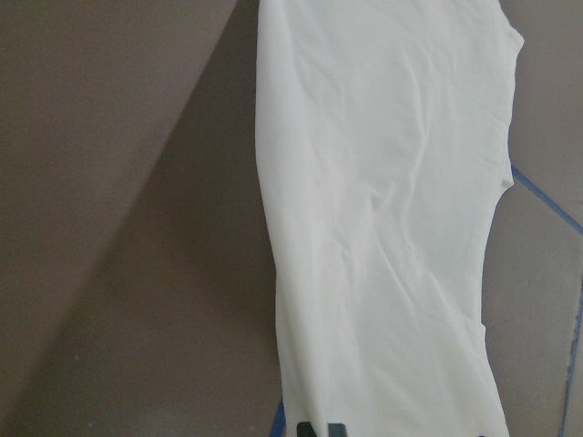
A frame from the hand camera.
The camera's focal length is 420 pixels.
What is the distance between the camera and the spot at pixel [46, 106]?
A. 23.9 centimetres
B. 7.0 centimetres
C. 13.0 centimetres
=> A
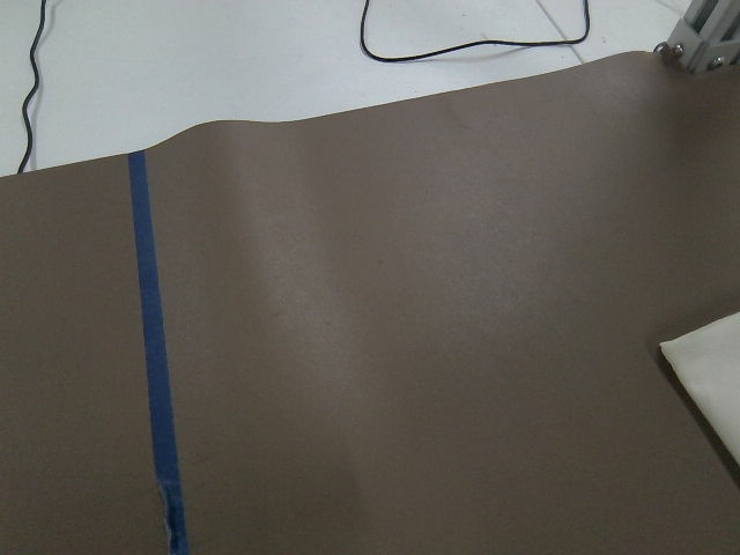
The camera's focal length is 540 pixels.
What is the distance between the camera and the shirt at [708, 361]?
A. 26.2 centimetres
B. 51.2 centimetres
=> A
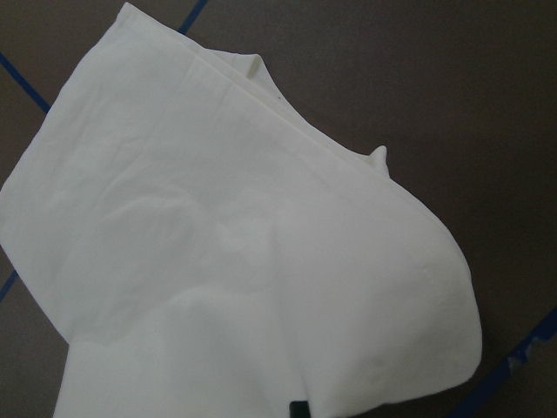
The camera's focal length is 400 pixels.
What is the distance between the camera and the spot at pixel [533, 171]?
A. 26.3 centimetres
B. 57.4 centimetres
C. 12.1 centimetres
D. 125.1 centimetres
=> A
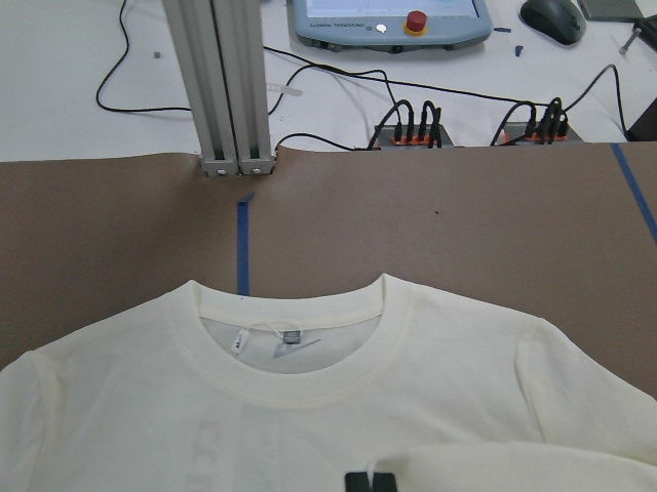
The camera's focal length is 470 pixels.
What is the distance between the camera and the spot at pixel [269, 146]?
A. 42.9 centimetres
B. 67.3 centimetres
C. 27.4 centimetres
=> A
